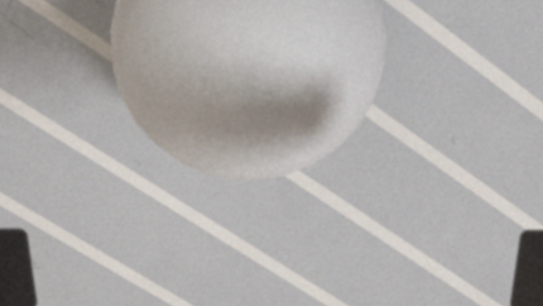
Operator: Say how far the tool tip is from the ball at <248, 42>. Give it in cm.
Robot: 5.4
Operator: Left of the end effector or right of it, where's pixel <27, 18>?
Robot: left
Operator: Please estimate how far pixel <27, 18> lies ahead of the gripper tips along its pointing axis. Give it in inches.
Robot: 4.5
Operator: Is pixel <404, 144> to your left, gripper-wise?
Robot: no
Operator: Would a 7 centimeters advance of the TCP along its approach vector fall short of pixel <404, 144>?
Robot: yes
